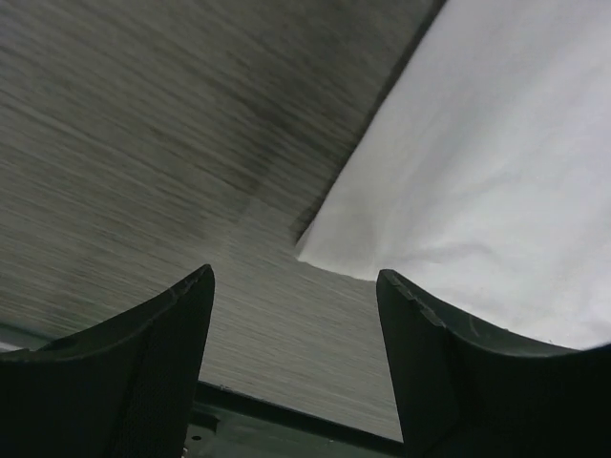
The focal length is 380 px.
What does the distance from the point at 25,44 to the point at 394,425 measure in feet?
0.93

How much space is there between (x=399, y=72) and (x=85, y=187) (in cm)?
12.2

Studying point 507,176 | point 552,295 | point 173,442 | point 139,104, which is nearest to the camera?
point 173,442

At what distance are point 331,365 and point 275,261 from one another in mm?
86

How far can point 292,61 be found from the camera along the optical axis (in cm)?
11.9

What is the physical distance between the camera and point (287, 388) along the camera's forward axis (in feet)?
0.75

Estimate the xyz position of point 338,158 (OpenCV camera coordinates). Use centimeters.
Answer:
(1.2, -2.7, 13.9)

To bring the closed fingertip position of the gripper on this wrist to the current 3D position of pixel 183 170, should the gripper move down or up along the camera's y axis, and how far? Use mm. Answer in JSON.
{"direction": "up", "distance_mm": 41}

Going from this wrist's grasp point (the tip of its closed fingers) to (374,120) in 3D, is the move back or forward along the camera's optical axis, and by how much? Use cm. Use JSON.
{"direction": "back", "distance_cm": 1.8}

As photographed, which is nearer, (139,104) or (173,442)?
(173,442)

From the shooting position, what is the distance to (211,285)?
0.485 ft

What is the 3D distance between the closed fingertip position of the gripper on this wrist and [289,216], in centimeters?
2.5

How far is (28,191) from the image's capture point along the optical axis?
142 mm

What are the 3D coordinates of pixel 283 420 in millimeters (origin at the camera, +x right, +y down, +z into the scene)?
(-16, 128, 251)

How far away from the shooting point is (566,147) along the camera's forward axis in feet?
0.46

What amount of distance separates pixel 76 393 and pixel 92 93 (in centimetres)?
10.1

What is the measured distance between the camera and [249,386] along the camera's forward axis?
22.6 cm

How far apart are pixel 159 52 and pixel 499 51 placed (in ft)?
0.35

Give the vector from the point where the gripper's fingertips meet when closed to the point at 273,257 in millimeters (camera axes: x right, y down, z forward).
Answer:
(-11, -7, 17)

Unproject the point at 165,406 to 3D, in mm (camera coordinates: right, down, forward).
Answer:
(-36, 45, 96)

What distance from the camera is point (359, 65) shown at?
12.0 centimetres

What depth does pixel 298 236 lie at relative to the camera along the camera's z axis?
160 millimetres

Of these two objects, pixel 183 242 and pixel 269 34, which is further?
pixel 183 242

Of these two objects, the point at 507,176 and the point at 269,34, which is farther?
the point at 507,176

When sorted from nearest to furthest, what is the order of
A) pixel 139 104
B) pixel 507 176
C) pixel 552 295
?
pixel 139 104 < pixel 507 176 < pixel 552 295

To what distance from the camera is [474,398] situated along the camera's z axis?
0.07 m

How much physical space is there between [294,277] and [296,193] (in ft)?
0.15
